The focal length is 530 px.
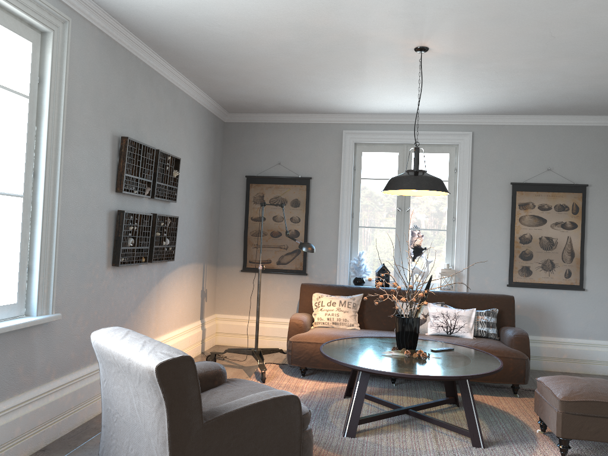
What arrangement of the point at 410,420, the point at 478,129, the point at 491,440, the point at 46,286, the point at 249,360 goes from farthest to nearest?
the point at 478,129, the point at 249,360, the point at 410,420, the point at 491,440, the point at 46,286

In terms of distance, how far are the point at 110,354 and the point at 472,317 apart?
3.56m

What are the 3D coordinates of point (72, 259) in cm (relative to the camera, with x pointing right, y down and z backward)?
(-148, 22, -337)

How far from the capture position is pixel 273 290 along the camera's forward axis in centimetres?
616

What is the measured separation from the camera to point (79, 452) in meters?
3.04

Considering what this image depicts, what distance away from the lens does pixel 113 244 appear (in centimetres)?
387

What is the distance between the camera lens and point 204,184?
5.73 metres

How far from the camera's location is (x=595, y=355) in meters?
5.56

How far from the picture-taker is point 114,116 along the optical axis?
3.81m

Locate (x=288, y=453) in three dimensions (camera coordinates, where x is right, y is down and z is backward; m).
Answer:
(-0.07, 1.08, -2.49)

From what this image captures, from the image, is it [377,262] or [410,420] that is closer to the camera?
[410,420]

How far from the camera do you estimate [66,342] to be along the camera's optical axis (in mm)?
3343

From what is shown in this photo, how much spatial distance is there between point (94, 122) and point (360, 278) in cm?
334

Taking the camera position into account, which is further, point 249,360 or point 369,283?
point 369,283

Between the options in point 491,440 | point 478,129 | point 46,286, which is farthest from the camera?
point 478,129

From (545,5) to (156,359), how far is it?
2917mm

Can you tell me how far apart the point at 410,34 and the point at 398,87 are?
1272 mm

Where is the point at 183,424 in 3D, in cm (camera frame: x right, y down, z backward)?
(-49, 81, -214)

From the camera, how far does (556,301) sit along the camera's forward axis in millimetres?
5674

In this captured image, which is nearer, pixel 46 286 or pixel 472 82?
pixel 46 286

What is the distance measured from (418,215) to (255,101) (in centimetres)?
222

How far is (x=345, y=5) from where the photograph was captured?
10.6 feet

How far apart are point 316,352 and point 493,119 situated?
3226mm
